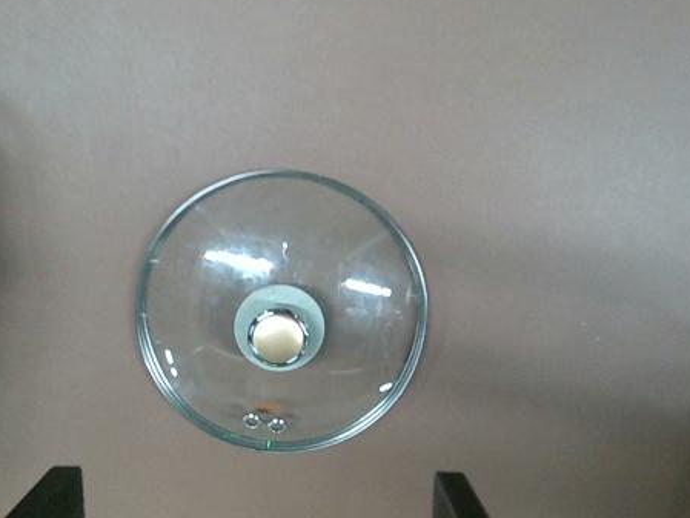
- Estimate how far from the lens the lid near (281, 311) is. (Unit: cm)
- Approx. 44.0cm
- Checking: how far is the spot at pixel (300, 309) from the lid near (281, 311)? (Unit: cm)
- Approx. 1.7cm
- Checking: how far is the spot at pixel (28, 292) from my camera right now? (Unit: cm)
- Approx. 47.8cm
- Say how far the spot at pixel (103, 262) is from the spot at pixel (543, 252). (Unit: cm)
- Approx. 36.3cm
- I want to know how far the spot at pixel (103, 262) is from the camera. (Unit: cm)
- Approx. 47.9cm
